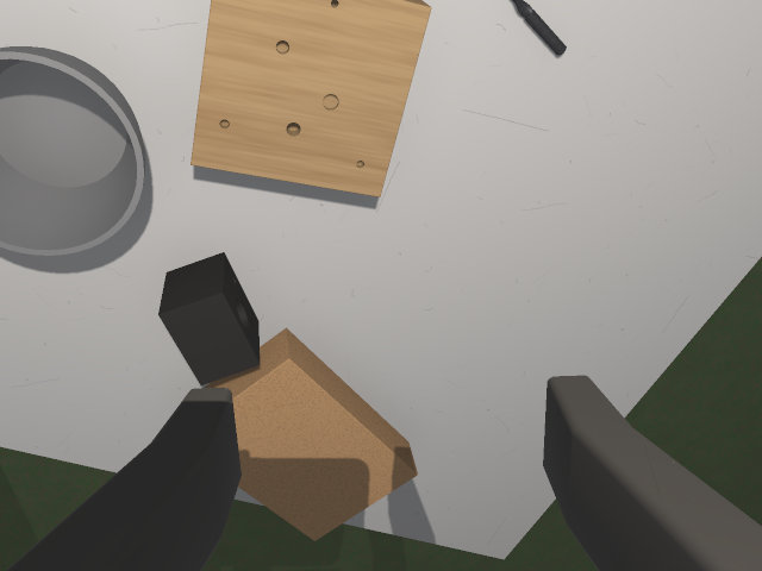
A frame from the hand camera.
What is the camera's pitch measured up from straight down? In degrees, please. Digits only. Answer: 33
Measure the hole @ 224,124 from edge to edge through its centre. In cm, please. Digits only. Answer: 0.6
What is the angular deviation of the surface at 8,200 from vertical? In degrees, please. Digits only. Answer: 15
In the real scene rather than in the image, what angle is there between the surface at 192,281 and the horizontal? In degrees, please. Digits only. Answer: 90
